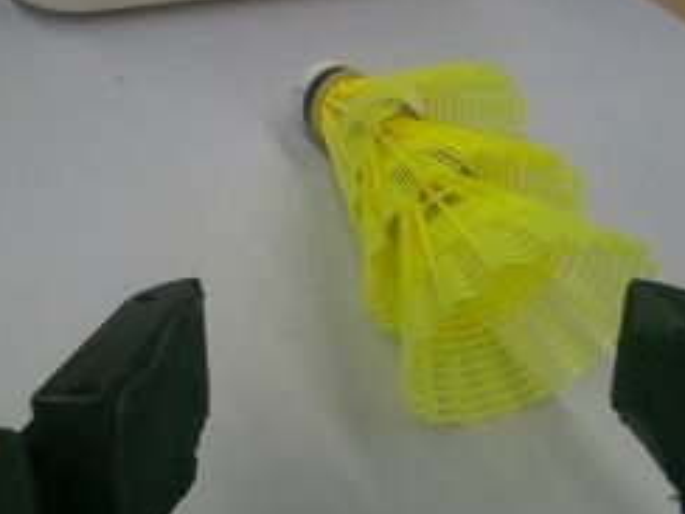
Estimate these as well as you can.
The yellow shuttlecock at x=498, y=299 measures 2 in across.
